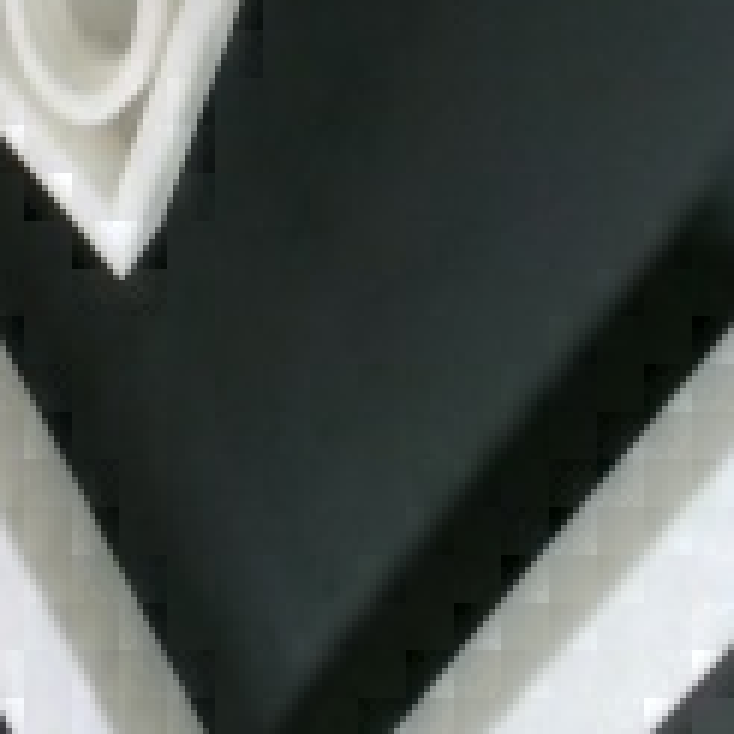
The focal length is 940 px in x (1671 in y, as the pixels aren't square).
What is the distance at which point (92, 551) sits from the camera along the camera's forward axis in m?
0.236

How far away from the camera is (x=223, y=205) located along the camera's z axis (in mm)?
224

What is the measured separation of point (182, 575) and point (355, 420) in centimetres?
5.2

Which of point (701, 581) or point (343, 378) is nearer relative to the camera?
point (701, 581)

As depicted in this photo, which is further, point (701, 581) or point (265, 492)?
point (265, 492)

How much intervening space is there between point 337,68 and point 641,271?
0.244ft

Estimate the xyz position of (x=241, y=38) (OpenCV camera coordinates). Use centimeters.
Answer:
(-2.9, -4.3, 21.7)

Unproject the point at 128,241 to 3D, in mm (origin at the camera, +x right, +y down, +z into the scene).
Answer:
(-51, -15, 198)

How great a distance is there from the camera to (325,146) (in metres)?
0.220

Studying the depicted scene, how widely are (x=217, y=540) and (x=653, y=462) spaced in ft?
0.346

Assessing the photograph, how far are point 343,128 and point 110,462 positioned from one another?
7.7 centimetres

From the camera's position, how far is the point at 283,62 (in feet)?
0.711

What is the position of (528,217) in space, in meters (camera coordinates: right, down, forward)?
(0.037, -0.019, 0.219)

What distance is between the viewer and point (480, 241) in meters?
0.221

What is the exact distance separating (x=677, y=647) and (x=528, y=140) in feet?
0.229

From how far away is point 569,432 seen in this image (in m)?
0.227

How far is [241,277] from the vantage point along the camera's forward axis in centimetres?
22.7

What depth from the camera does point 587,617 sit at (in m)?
0.205

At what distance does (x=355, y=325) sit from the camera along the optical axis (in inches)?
8.92

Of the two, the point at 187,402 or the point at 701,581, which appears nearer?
the point at 701,581

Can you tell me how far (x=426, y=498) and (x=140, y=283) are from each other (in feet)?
0.251
